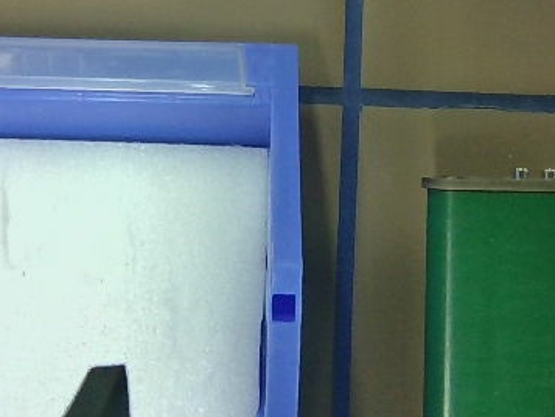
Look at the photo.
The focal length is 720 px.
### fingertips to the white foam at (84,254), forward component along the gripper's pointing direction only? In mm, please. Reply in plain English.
205 mm in the pointing direction.

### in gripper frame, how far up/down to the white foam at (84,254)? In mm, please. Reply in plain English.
You'd move 34 mm down.

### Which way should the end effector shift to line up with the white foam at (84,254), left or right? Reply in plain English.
That's left.

